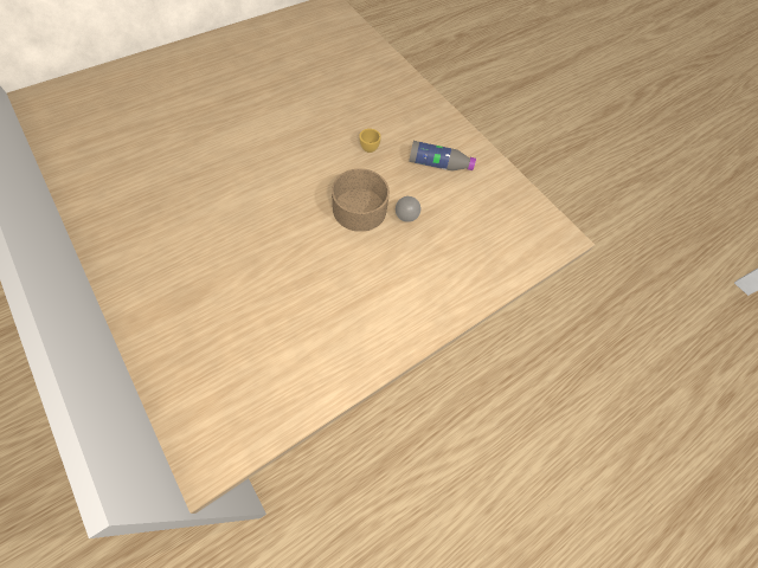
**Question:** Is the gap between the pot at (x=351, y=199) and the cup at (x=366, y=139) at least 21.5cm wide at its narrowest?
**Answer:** nope

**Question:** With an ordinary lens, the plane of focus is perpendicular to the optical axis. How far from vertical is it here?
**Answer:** about 62 degrees

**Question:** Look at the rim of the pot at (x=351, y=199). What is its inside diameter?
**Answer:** about 11.5cm

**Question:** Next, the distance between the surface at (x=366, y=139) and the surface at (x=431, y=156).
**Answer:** about 17.3cm

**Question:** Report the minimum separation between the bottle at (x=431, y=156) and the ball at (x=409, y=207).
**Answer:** about 12.1cm

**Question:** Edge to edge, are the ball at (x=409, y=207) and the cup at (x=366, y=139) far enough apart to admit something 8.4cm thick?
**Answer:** yep

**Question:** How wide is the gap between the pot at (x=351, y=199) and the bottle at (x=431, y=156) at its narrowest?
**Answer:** about 11.6cm

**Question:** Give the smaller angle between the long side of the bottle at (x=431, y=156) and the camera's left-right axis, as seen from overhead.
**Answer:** about 12 degrees

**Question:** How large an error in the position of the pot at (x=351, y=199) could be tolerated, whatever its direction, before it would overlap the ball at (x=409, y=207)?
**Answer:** about 1.8cm

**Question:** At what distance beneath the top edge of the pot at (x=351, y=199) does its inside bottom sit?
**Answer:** about 6.2cm

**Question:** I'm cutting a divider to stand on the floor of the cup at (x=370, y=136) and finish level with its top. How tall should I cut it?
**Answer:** about 3.4cm

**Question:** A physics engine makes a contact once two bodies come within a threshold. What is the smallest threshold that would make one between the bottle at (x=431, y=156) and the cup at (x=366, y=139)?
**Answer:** about 7.8cm

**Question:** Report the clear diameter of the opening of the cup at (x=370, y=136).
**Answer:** about 4.4cm

